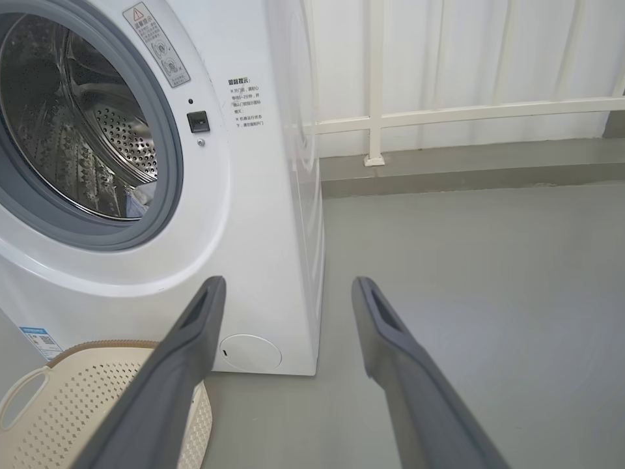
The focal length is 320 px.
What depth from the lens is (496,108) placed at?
1076 mm

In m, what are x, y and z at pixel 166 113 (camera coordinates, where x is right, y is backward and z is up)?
(-0.161, -0.338, 0.135)

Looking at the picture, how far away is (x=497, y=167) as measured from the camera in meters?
1.07

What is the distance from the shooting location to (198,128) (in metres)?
0.34

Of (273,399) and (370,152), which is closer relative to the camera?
(273,399)

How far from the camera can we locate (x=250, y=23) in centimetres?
27.3

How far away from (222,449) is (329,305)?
13.71 inches

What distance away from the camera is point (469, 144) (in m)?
1.25

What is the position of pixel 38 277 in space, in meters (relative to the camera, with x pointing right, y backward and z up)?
(-0.446, -0.468, -0.071)

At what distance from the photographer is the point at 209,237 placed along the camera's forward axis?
0.42 meters

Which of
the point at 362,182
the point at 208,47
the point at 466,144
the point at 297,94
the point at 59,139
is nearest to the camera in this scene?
the point at 208,47

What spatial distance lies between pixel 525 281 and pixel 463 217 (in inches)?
11.04

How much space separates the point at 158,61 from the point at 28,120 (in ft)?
1.30

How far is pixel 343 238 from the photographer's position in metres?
0.94

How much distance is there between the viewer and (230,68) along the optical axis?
0.964 feet

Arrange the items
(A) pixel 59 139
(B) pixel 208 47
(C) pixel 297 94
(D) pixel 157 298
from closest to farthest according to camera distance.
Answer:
(B) pixel 208 47, (C) pixel 297 94, (D) pixel 157 298, (A) pixel 59 139

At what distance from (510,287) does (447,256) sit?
0.494 feet

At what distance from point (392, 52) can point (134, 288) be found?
1.00 m

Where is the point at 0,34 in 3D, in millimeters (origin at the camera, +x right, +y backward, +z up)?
(-373, -327, 242)

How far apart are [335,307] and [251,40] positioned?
22.20 inches

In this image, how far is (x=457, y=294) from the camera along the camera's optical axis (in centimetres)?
72.3

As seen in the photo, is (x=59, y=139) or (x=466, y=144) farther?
(x=466, y=144)

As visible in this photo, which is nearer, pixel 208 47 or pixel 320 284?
pixel 208 47
